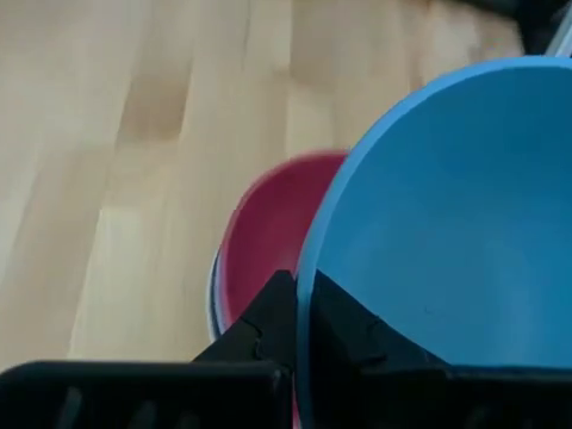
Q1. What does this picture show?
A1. A black gripper is at the rim of a blue bowl, above a pinkish-red bowl on a light wooden surface.

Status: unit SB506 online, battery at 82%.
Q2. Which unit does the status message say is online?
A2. The unit online is SB506.

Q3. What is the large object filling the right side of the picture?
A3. A blue bowl.

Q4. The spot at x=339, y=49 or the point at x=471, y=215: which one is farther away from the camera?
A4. The spot at x=339, y=49

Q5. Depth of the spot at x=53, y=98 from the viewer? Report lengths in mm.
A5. Roughly 293mm

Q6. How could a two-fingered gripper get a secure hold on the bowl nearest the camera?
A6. Pinch its rim between the fingers.

